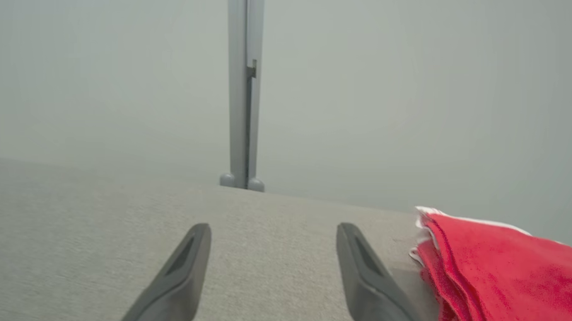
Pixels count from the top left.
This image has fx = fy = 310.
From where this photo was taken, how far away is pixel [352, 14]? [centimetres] 61.5
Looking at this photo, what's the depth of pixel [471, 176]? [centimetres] 67.6
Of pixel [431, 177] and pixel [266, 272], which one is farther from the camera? pixel [431, 177]
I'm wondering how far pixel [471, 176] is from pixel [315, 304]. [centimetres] 58.6
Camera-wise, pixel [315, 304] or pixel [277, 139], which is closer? pixel [315, 304]
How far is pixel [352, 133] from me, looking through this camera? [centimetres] 68.6
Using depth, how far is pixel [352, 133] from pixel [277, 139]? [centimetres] 16.5
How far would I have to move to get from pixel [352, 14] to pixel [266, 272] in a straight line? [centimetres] 52.8
